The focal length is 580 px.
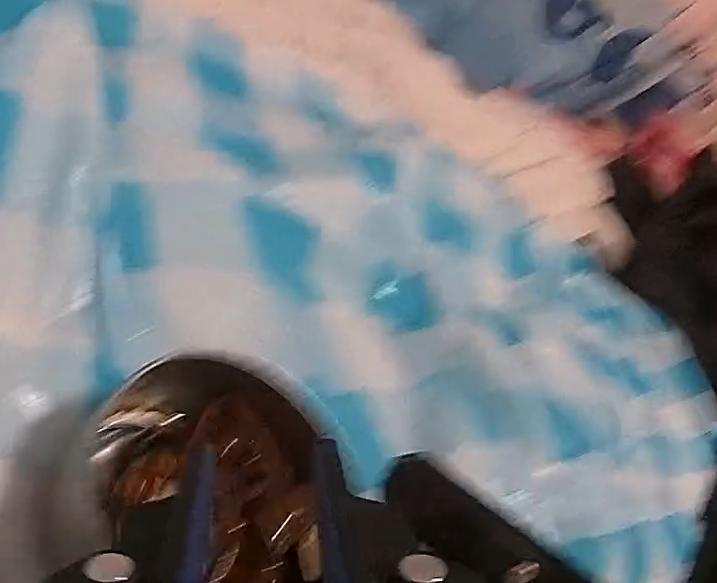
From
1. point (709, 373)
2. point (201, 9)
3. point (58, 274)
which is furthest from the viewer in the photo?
point (709, 373)

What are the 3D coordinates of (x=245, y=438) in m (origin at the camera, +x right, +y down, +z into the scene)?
(-0.037, 0.049, 0.186)

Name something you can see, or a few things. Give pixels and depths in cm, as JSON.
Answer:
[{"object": "tin", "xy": [251, 514], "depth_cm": 17.3}]

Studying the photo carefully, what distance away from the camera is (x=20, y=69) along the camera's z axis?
21.8 centimetres

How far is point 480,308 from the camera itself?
18.18 inches

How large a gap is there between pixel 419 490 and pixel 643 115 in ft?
4.94

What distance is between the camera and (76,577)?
0.07 metres

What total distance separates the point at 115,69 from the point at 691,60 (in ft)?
4.72

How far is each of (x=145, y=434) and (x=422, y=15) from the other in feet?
3.07

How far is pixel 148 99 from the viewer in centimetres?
34.6

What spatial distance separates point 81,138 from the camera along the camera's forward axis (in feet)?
0.76

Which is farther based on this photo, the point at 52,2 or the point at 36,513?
the point at 52,2

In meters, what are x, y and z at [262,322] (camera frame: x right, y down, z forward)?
(-0.044, 0.014, 0.265)

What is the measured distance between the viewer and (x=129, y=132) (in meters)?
0.29

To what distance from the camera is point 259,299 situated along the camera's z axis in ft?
0.89

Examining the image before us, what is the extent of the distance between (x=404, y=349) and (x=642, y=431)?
1.293ft

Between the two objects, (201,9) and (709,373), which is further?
(709,373)

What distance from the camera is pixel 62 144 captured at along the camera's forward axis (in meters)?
0.23
